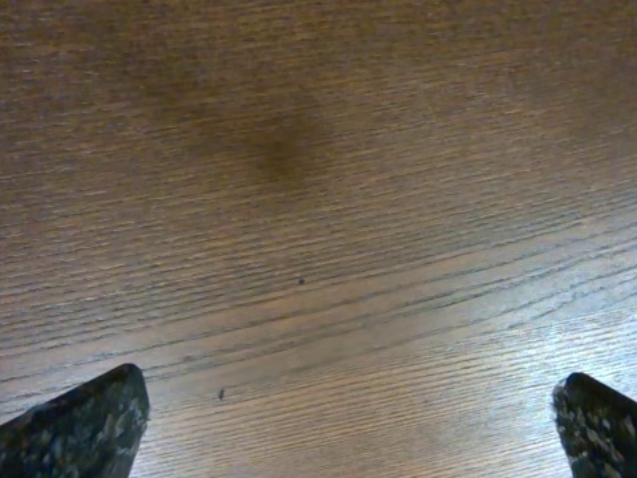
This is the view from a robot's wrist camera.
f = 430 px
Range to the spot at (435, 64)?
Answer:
Roughly 5.3 inches from the viewpoint.
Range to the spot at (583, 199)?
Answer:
Roughly 5.8 inches from the viewpoint.
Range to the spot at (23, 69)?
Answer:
Roughly 5.1 inches from the viewpoint.
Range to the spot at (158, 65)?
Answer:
Roughly 5.2 inches from the viewpoint.
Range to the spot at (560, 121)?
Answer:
Roughly 5.5 inches from the viewpoint.
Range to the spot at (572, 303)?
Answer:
Roughly 6.2 inches from the viewpoint.
